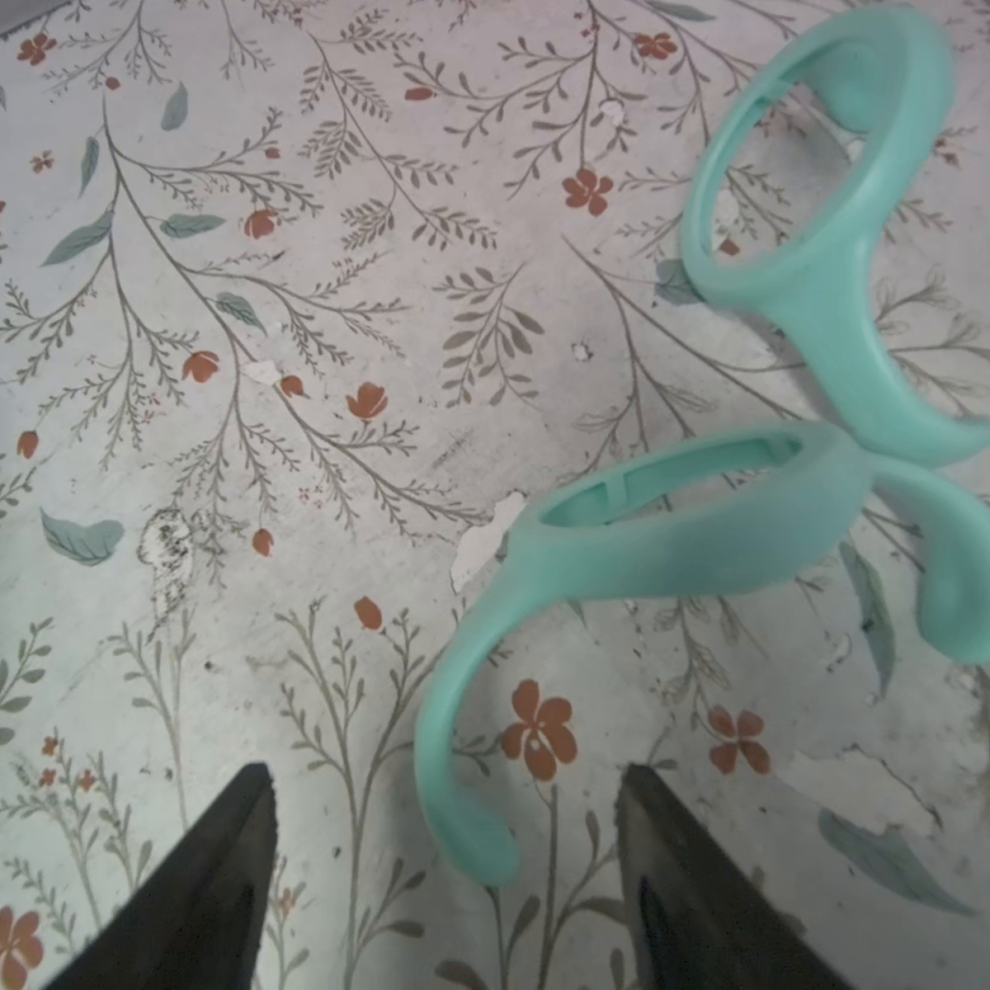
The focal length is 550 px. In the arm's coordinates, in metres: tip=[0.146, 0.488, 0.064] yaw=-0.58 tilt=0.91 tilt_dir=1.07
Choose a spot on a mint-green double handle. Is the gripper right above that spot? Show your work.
Mint-green double handle: pixel (736, 544)
Going straight down, the gripper lands at: (459, 795)
Error right in the image ≈ 0.046 m
Error up in the image ≈ 0.034 m
Image right, in the arm's axes = (cos(yaw), sin(yaw)) = (cos(-0.58), sin(-0.58)) = (0.836, -0.548)
Image up, in the arm's axes = (-sin(yaw), cos(yaw)) = (0.548, 0.836)
Move = error right × image right + error up × image up = 0.046 × (0.836, -0.548) + 0.034 × (0.548, 0.836) = (0.057, 0.003) m
New position = tip + move = (0.146, 0.488) + (0.057, 0.003) = (0.203, 0.491) m
Distance to move = √(0.057² + 0.003²) = 0.057 m
Lined up (within 0.02 m)? 0.057 ≥ 0.02, so no
